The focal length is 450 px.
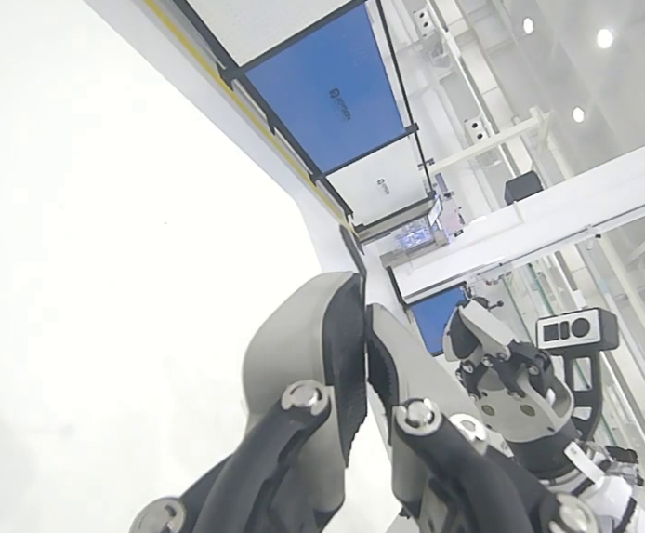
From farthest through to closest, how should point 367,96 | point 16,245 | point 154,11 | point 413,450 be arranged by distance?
point 367,96
point 154,11
point 16,245
point 413,450

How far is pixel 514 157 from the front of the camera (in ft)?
17.59

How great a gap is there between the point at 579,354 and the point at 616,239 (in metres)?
5.46

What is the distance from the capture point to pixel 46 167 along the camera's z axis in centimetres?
28.9

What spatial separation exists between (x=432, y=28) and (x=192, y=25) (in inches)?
172.49

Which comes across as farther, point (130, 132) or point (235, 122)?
point (235, 122)

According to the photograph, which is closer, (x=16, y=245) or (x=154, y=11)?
(x=16, y=245)

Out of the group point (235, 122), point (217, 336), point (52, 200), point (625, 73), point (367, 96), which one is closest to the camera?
point (52, 200)

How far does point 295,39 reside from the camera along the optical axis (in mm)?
2284

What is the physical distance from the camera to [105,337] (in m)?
0.27

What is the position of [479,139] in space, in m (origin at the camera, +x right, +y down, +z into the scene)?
(2.015, -1.616, 5.372)

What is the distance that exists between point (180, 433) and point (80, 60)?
29.9 centimetres

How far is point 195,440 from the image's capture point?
0.29m

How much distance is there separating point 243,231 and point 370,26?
220.1 cm

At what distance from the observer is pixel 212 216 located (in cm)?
46.9

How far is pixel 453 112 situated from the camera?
5.46 m

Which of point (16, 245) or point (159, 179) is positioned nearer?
point (16, 245)

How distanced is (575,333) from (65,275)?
38.6cm

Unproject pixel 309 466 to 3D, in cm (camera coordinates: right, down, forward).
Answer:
(-0.3, 4.4, 9.0)

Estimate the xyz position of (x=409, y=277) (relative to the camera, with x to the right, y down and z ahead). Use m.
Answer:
(0.971, 0.133, 4.592)

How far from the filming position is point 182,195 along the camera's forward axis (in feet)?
1.41

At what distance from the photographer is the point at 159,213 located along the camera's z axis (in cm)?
38.3

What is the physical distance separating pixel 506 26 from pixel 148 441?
21.117 feet
